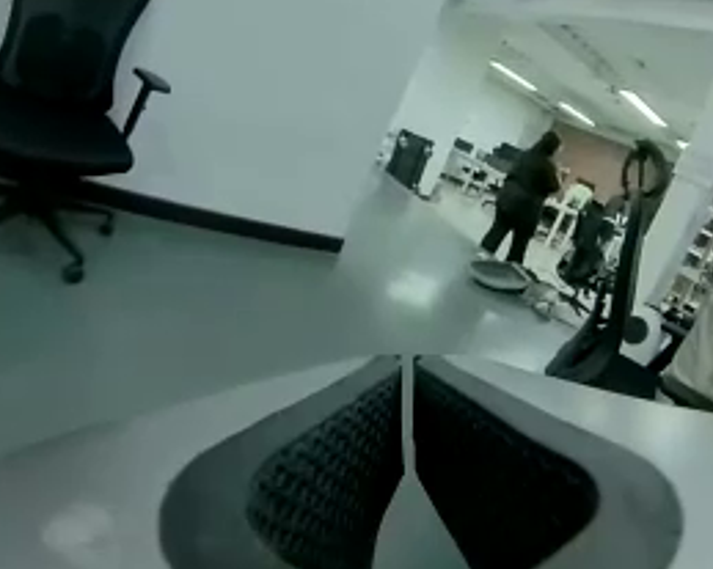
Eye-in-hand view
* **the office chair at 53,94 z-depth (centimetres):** 126.6
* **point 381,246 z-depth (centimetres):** 288.8
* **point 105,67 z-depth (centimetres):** 133.6
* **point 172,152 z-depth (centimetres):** 175.4
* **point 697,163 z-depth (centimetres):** 205.8
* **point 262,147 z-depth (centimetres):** 191.3
